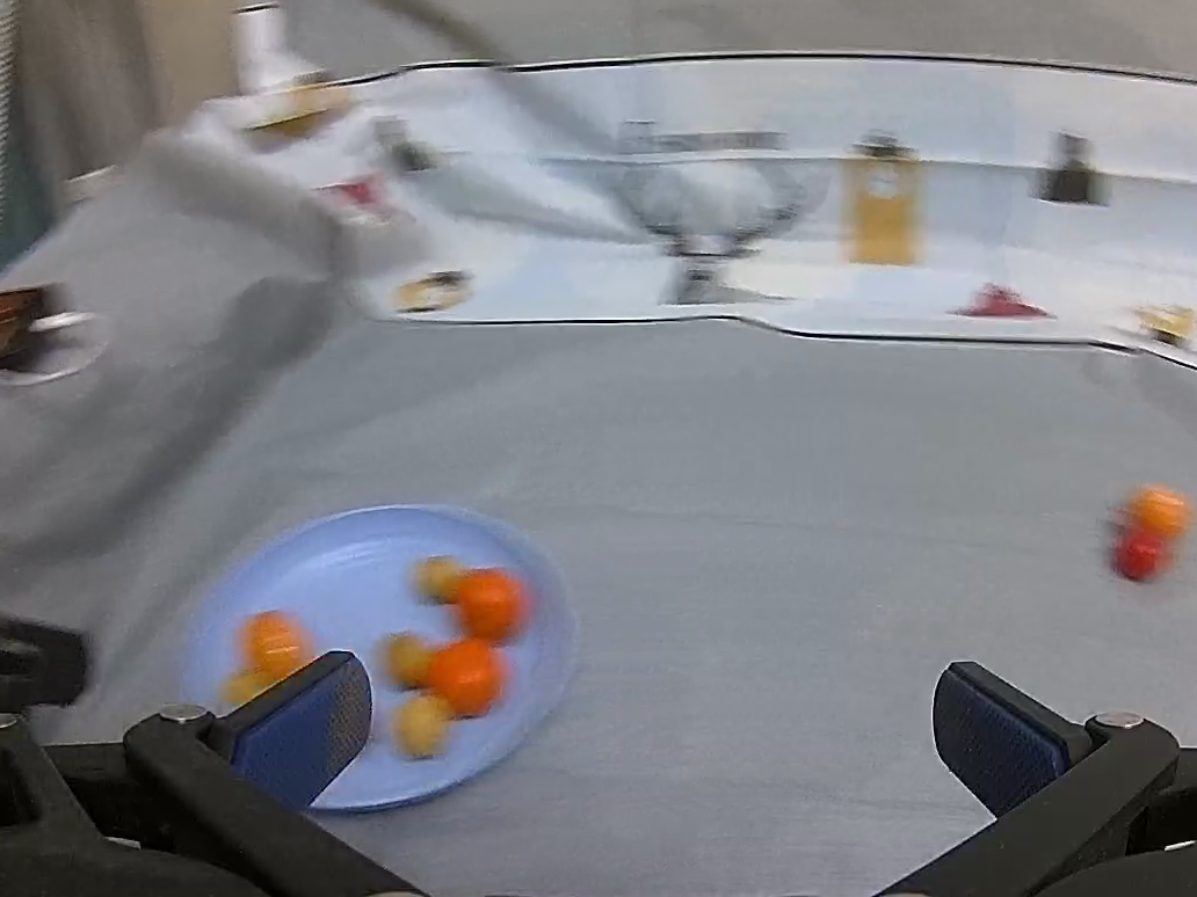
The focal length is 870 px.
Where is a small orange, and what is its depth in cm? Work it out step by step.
Location: (464, 673)
Edge pixels: (444, 701), (491, 646)
Span in the image = sqrt((491 - 444)**2 + (701 - 646)**2) = 72 px
Real span ~ 3.3 cm
Distance = focal length * real span / span in the image = 870 * 3.3 / 72 = 39.9 cm
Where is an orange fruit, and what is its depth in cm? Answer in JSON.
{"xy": [270, 636], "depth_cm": 38.6}
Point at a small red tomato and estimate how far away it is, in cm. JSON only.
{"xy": [1140, 553], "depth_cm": 42.4}
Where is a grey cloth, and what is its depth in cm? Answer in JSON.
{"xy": [780, 526], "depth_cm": 48.2}
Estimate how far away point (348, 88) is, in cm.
65.1
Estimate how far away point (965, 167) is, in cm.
66.1
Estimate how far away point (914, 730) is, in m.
0.368
